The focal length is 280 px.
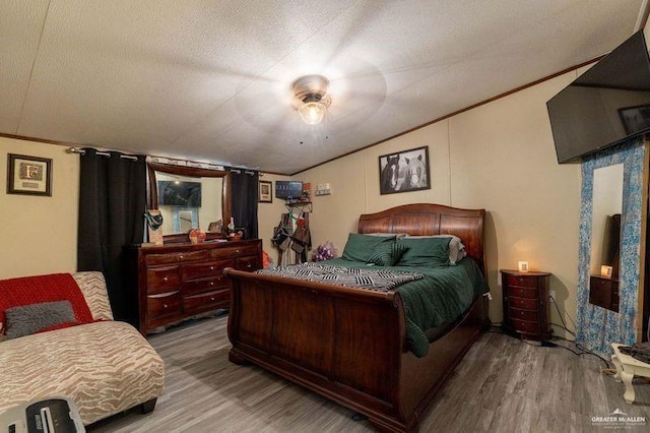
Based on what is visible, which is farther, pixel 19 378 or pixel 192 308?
pixel 192 308

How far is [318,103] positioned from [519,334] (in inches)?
118

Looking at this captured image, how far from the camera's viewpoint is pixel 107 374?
169 centimetres

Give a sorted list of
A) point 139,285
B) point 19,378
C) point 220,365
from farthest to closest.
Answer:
point 139,285, point 220,365, point 19,378

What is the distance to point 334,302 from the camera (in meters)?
1.87

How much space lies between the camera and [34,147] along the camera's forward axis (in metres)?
2.84

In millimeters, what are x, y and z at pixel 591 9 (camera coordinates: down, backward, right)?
(-1436, -1953, 1853)

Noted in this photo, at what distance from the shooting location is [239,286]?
2545mm

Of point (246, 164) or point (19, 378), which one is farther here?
point (246, 164)

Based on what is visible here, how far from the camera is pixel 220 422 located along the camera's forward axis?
1.75 m

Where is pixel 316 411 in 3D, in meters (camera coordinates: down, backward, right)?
(1.28, -1.85, -0.06)

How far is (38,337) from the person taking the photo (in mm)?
2102

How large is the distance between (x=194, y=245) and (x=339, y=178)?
2.41m

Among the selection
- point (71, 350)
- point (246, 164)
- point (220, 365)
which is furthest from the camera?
point (246, 164)

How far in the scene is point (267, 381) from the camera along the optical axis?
2.21m

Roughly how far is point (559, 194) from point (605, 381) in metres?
1.66

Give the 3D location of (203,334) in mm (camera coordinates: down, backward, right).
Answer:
(1344, -3193, -1379)

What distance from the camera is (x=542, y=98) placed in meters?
2.92

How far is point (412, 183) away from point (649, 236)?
86.4 inches

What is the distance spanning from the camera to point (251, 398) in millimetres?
1983

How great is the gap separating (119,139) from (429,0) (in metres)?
3.20

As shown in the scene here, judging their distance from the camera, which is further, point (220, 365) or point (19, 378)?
point (220, 365)

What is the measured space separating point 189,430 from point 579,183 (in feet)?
12.5
